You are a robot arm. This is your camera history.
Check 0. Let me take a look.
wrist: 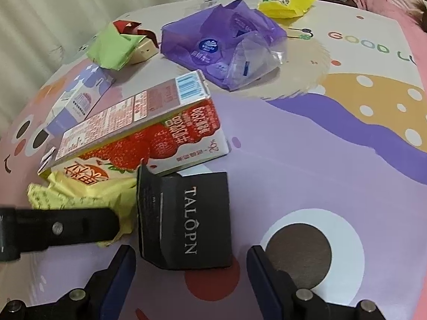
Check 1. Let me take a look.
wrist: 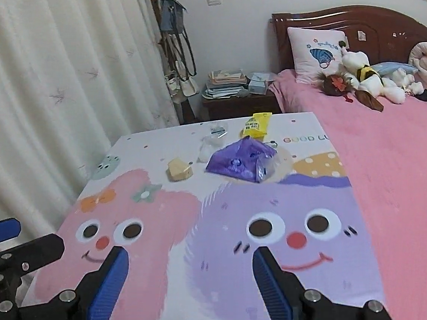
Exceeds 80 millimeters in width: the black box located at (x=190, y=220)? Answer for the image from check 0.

No

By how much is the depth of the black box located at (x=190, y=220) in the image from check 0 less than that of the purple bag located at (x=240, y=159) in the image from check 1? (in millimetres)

362 millimeters

